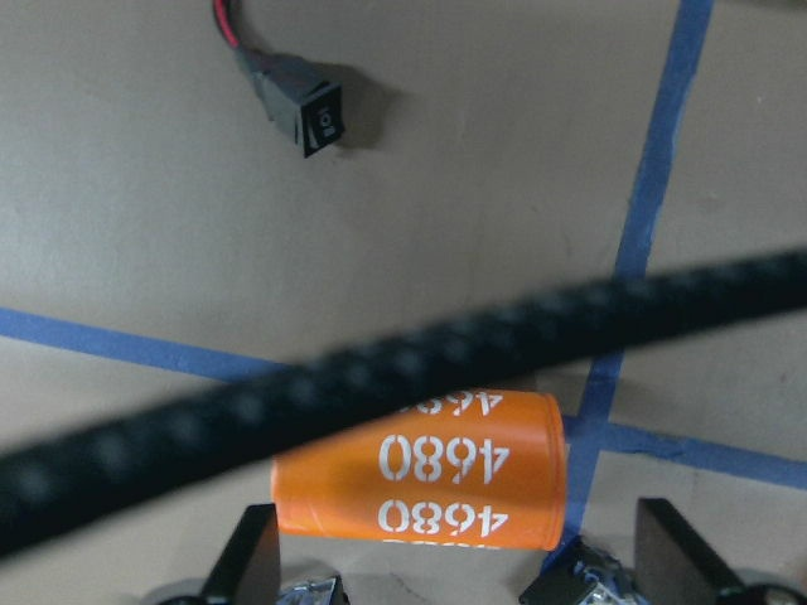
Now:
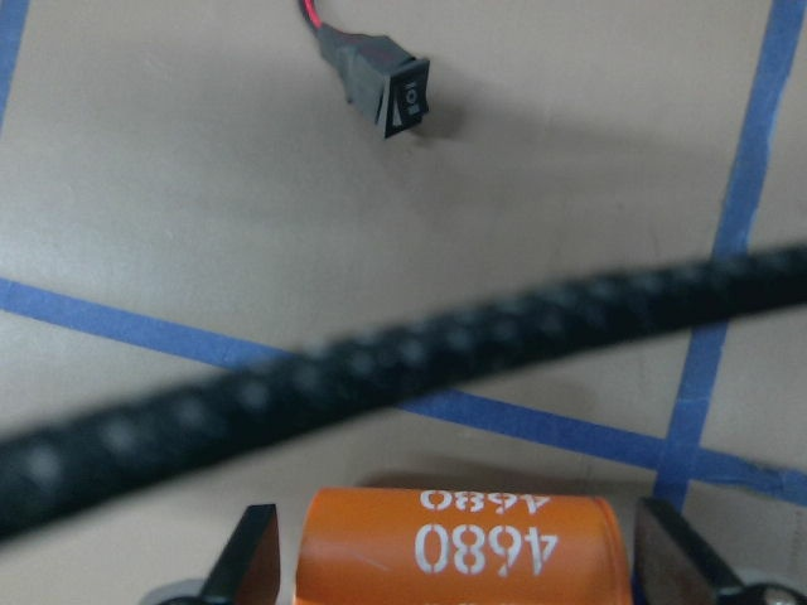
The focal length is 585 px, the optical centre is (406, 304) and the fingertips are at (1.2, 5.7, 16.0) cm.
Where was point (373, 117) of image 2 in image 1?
[293, 138]
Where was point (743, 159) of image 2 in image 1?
[649, 158]
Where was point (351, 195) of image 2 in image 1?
[281, 208]
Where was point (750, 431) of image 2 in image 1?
[654, 406]
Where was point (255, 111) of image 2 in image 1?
[181, 131]
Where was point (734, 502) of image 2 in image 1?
[639, 468]
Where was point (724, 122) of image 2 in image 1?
[631, 123]
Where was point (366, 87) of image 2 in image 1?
[282, 111]
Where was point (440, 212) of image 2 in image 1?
[366, 220]
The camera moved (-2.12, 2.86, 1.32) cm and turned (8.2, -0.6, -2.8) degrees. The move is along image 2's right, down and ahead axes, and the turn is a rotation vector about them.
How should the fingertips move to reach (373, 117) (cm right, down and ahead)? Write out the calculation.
Match in image 1: (293, 138)
Lens distortion: small
Without the rotation = (293, 138) rotated by (-8.2, 0.6, 2.8) degrees = (309, 221)
Shift in y = 221 − 117 = 104 px
Pixels from centre = 221 − 304 = -83 px
Depth = (focal length × move down − pixels from centre × move ahead) ÷ shift = (585 × 2.86 − (-83) × 1.32) ÷ 104 = (1673.1 − (-109.56)) ÷ 104 = 1782.66 ÷ 104 = 17.1 cm
Right of the camera = (x − centre x) × depth ÷ focal length = (373 − 406) × 17.1 ÷ 585 = -1.0 cm
Down from the camera = (y − centre y) × depth ÷ focal length = (117 − 304) × 17.1 ÷ 585 = -5.5 cm
From the fingertips = (right, down, depth) − fingertips = (-1.0, -5.5, 17.1) − (1.2, 5.7, 16.0) = (-2.2, -11.2, 1.1) cm
Between the fingers? no
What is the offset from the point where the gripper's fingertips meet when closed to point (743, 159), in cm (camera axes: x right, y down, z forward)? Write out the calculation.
Match in image 1: (649, 158)
Lens distortion: small
Without the rotation = (649, 158) rotated by (-8.2, 0.6, 2.8) degrees = (655, 256)
Shift in y = 256 − 159 = 97 px
Pixels from centre = 256 − 304 = -48 px
Depth = (focal length × move down − pixels from centre × move ahead) ÷ shift = (585 × 2.86 − (-48) × 1.32) ÷ 97 = (1673.1 − (-63.36)) ÷ 97 = 1736.46 ÷ 97 = 17.9 cm
Right of the camera = (x − centre x) × depth ÷ focal length = (743 − 406) × 17.9 ÷ 585 = 10.3 cm
Down from the camera = (y − centre y) × depth ÷ focal length = (159 − 304) × 17.9 ÷ 585 = -4.4 cm
From the fingertips = (right, down, depth) − fingertips = (10.3, -4.4, 17.9) − (1.2, 5.7, 16.0) = (9.1, -10.1, 1.9) cm
Between the fingers? no
